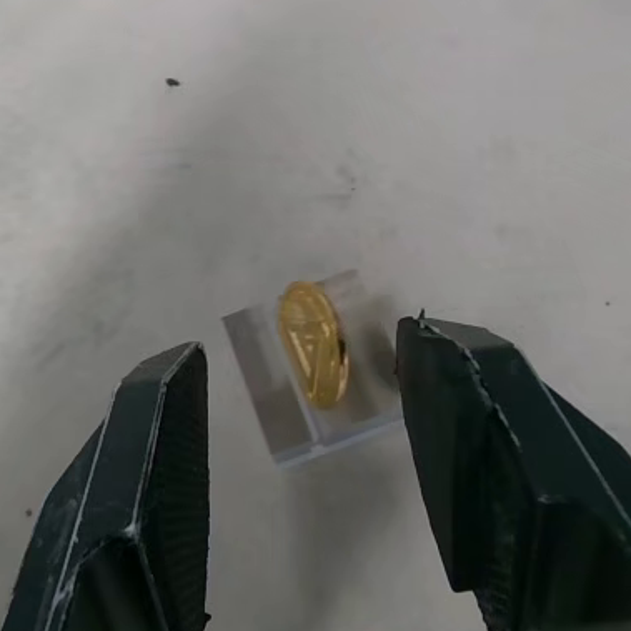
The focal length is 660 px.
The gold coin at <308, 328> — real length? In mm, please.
25 millimeters
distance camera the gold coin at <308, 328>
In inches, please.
5.0 inches
